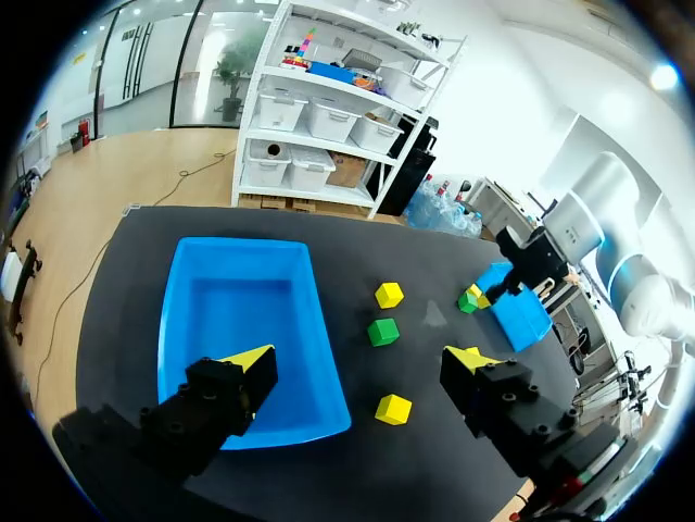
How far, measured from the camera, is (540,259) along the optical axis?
0.888ft

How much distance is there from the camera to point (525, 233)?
234.4 centimetres

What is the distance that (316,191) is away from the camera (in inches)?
63.22

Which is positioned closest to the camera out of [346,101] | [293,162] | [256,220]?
[256,220]

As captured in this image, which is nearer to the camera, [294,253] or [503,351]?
[294,253]

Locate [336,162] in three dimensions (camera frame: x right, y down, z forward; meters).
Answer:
(-0.166, -0.778, 1.595)

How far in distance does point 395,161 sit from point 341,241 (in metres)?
1.381

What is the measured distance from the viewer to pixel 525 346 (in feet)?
1.313

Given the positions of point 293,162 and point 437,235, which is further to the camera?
point 293,162

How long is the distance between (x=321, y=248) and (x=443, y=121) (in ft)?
7.113

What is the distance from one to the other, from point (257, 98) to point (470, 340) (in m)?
1.606

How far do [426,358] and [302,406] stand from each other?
0.680 ft

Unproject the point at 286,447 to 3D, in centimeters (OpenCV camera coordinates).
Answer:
(-7.8, 19.6, 18.0)

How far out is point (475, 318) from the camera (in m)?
0.451

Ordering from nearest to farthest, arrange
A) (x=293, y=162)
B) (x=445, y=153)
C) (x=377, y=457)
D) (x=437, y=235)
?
(x=377, y=457) → (x=437, y=235) → (x=293, y=162) → (x=445, y=153)

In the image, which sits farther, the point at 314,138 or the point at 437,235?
the point at 314,138

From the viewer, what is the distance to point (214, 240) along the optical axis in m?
0.238

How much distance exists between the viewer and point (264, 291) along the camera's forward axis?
298mm

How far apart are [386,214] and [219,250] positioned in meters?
1.941

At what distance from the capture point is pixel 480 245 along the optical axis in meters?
0.736

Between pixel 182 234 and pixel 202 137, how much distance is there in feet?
8.285

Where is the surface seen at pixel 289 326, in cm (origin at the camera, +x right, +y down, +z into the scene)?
(-9.0, 7.9, 28.2)

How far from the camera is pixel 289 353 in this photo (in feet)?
0.844
